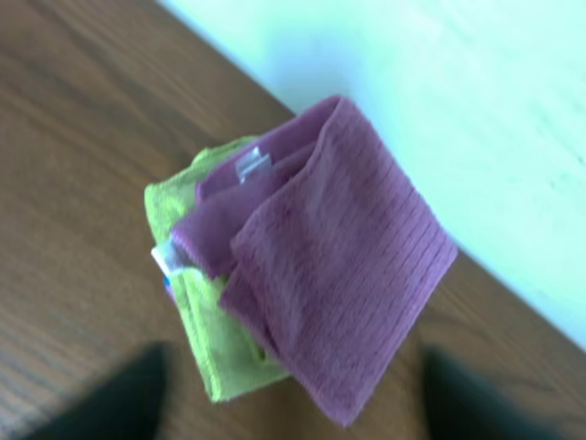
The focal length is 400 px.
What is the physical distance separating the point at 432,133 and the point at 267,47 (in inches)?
6.95

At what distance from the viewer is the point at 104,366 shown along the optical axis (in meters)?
0.27

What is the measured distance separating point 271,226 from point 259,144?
0.07 m

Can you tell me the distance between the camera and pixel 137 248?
0.30 m

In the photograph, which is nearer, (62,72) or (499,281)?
(62,72)

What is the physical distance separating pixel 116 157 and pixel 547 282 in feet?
1.53

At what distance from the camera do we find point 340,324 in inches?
9.04

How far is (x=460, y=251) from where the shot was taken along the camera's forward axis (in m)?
0.44

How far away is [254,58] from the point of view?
1.263 ft

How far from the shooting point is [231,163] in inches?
9.87

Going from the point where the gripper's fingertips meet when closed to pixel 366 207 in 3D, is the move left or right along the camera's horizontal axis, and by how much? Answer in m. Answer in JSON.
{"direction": "right", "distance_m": 0.048}

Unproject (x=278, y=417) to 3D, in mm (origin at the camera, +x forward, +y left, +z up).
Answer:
(313, 11, -157)

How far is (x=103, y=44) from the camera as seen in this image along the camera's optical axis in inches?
13.12

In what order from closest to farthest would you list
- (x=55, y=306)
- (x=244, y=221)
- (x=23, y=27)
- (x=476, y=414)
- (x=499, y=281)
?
1. (x=476, y=414)
2. (x=244, y=221)
3. (x=55, y=306)
4. (x=23, y=27)
5. (x=499, y=281)

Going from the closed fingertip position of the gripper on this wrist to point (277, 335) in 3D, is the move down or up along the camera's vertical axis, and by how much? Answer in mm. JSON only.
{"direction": "down", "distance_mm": 27}

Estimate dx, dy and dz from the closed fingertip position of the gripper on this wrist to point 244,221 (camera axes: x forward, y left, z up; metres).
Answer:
(0.128, 0.026, 0.033)

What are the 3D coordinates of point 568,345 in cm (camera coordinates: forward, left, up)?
(47.3, -33.1, -15.1)

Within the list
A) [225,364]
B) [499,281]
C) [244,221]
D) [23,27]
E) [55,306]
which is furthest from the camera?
[499,281]

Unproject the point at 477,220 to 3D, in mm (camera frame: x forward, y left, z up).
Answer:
(425, -199, -1)

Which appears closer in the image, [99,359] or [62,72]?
[99,359]

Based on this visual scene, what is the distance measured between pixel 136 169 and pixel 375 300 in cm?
21.2

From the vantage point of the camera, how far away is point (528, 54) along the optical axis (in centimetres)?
28.1

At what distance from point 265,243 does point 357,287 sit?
2.66 inches

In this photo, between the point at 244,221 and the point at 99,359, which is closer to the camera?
the point at 244,221

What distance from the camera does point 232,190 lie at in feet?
0.78

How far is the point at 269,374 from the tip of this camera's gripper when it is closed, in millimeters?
175

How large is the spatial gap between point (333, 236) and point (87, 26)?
0.28 meters
